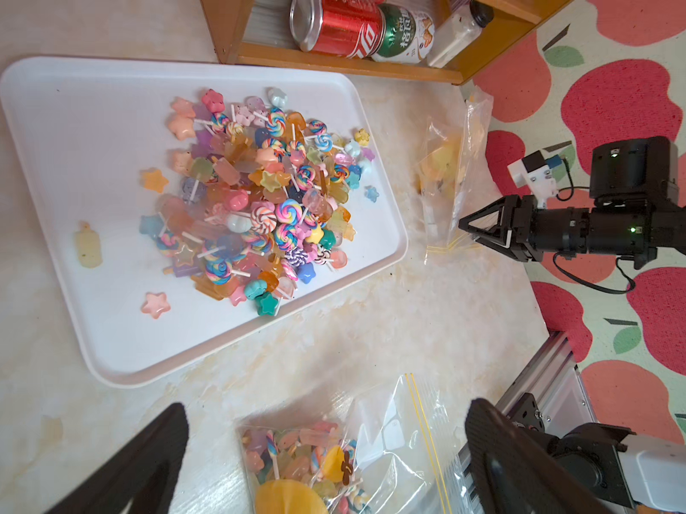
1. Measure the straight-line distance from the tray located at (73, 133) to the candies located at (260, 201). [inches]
About 6.5 in.
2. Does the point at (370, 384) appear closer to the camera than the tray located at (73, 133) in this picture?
No.
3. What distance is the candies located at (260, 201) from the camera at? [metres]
I'd estimate 0.287 m.
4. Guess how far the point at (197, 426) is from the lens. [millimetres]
I'd estimate 250 mm.
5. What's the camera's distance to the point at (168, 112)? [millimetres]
Depth: 277 mm.
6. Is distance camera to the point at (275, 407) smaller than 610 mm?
Yes.
